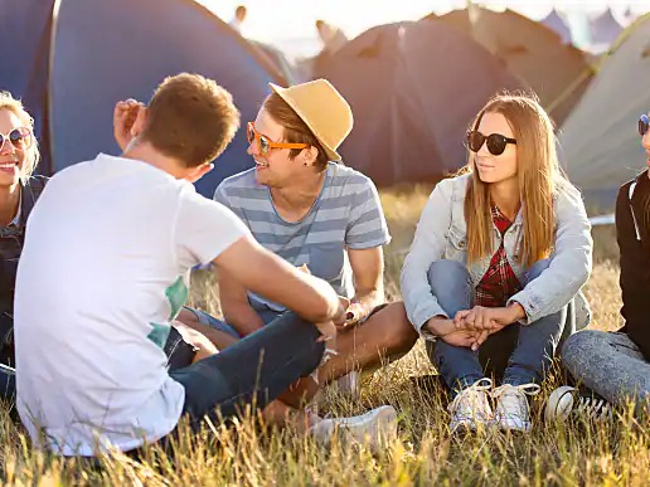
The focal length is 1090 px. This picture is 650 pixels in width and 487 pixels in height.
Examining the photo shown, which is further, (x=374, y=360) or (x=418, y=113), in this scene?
(x=418, y=113)

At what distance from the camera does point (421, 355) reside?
4.47 meters

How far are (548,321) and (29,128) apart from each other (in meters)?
1.97

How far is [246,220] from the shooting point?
406cm

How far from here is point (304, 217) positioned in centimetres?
406

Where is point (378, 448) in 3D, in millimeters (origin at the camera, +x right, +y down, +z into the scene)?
(143, 549, 2928)

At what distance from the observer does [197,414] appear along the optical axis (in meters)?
2.90

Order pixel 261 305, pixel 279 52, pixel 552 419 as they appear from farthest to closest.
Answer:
pixel 279 52 → pixel 261 305 → pixel 552 419

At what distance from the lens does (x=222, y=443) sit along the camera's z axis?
2.73 m

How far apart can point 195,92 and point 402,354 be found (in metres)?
1.65

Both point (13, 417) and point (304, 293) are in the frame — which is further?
point (13, 417)

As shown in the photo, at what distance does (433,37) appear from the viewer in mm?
10080

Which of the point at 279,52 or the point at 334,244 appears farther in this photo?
the point at 279,52

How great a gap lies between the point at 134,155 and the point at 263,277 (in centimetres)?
46

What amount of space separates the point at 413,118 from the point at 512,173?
6.25 m

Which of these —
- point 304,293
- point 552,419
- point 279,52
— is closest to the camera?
point 304,293

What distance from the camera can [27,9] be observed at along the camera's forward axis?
7.31 metres

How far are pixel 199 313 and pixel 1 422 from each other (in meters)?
1.01

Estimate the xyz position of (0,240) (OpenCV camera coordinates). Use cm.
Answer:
(-113, -1, 381)

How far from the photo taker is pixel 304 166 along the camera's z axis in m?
3.93

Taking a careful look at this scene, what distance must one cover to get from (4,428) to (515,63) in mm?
7872

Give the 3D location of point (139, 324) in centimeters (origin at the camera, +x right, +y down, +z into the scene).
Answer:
(-47, 20, 275)

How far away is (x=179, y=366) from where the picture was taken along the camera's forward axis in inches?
135
